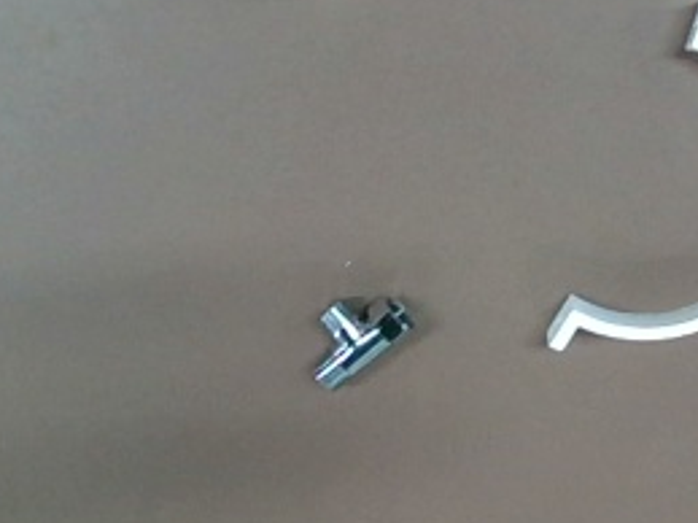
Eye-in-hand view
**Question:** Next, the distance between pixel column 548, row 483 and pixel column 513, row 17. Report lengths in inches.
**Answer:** 10.0in

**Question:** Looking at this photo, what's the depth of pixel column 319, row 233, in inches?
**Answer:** 22.3in

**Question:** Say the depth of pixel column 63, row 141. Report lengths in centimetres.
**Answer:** 57.8cm

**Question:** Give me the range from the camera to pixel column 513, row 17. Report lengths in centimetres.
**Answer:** 52.9cm

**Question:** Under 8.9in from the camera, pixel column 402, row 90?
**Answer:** No

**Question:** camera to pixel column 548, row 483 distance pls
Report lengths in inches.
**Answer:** 22.5in

